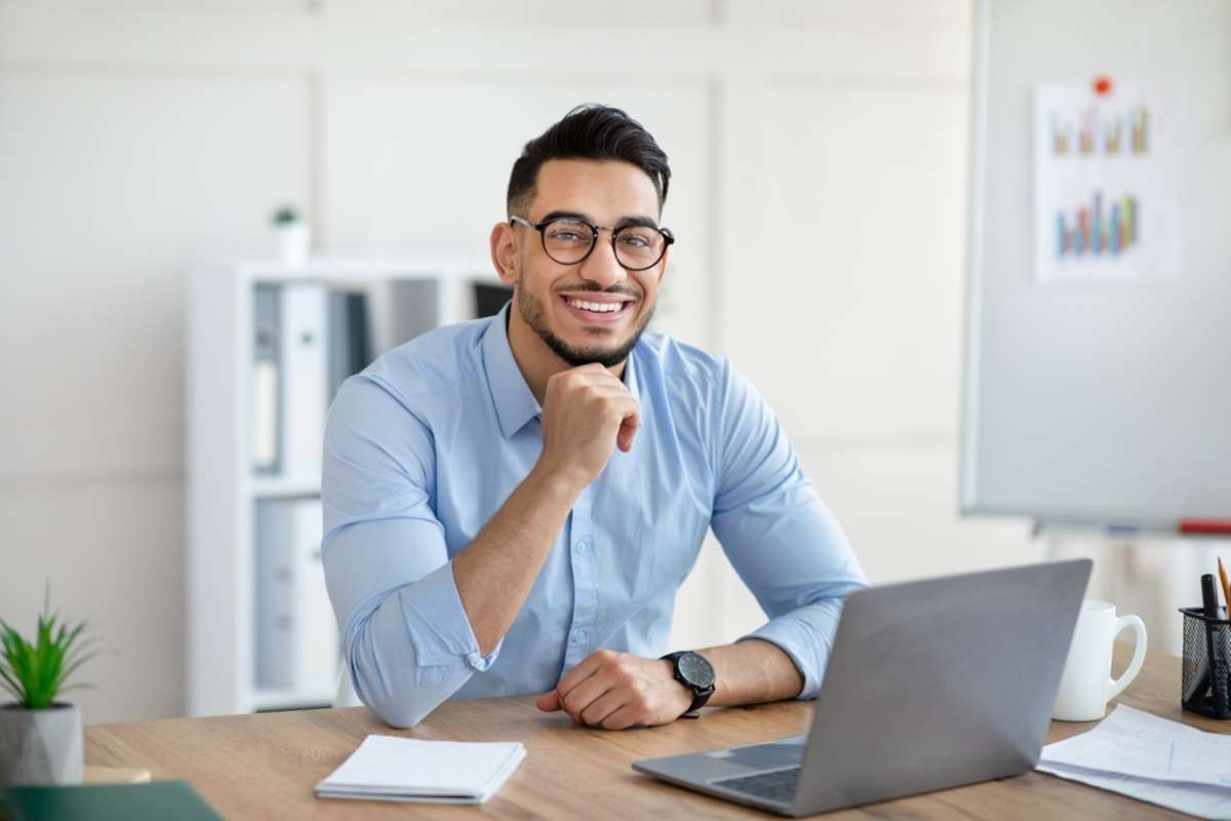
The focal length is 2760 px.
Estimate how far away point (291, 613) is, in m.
3.521
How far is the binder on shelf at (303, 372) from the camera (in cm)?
350.9
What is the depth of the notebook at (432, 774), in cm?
202.5
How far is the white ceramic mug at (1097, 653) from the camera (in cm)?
220.0
